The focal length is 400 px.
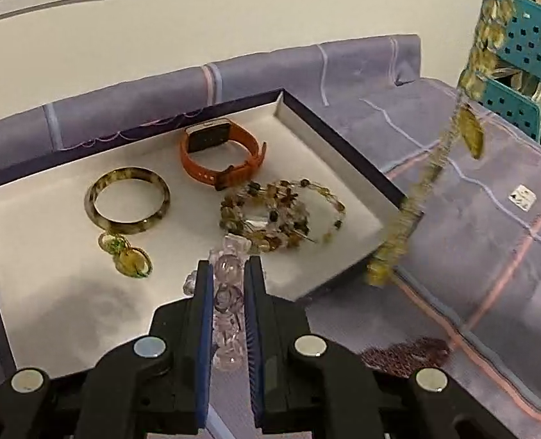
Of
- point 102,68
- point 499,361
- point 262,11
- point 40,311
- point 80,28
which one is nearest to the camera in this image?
point 40,311

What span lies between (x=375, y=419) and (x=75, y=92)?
0.360 m

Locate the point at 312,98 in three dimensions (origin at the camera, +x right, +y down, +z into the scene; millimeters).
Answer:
(57, -155, 490)

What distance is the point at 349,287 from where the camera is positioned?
27.4 centimetres

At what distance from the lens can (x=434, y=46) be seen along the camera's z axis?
68.4cm

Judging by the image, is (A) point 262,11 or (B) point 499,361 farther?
(A) point 262,11

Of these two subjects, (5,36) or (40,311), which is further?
(5,36)

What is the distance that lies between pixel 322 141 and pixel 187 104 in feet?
0.465

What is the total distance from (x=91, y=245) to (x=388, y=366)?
0.706 ft

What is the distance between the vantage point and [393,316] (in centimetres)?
26.1

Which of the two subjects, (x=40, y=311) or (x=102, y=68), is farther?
(x=102, y=68)

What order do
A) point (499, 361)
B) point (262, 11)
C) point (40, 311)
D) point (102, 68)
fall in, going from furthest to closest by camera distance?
1. point (262, 11)
2. point (102, 68)
3. point (499, 361)
4. point (40, 311)

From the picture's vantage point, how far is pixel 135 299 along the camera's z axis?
237mm

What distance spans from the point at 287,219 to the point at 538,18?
80.8 cm

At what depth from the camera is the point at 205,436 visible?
0.627 feet

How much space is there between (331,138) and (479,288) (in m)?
0.184

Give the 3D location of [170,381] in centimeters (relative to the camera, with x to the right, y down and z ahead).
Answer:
(-1.9, 3.3, 7.3)

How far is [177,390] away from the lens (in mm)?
71

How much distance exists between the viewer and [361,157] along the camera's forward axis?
327mm

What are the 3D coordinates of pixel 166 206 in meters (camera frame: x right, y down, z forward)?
(-0.077, -0.009, 0.284)

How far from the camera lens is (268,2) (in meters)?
0.393

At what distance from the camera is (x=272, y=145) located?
1.179 ft

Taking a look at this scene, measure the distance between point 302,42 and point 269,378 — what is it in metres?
0.466
